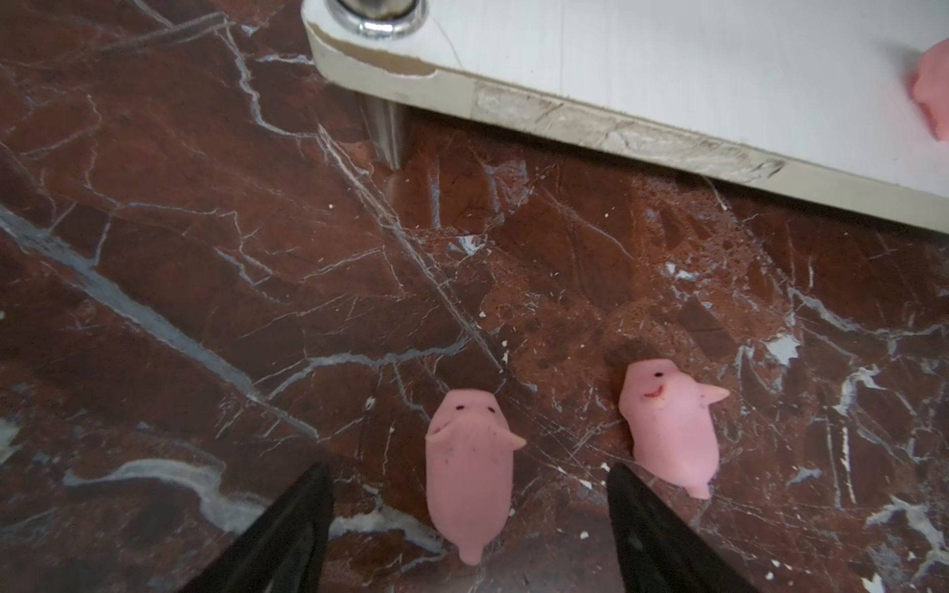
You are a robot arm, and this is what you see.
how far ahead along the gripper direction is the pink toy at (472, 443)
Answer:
1.7 centimetres.
